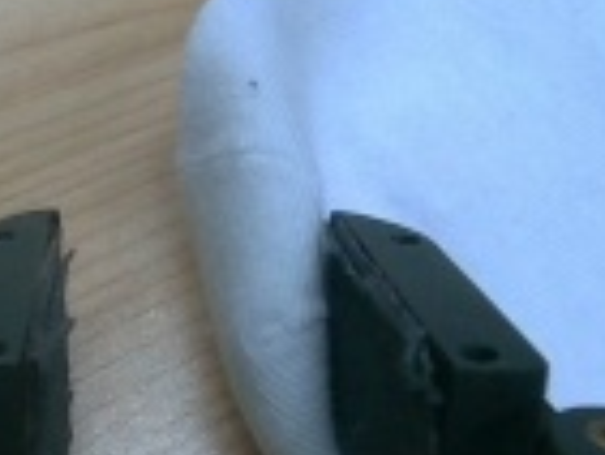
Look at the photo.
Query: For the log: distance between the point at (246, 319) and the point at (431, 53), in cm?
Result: 5.5 centimeters.
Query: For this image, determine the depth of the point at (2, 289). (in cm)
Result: 8.2 centimeters.
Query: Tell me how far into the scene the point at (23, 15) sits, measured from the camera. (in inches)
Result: 5.4 inches.
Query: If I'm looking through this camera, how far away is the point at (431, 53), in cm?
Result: 13.4 centimeters.
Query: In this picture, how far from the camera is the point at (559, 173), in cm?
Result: 13.7 centimeters.
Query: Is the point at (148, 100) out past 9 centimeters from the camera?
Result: Yes.
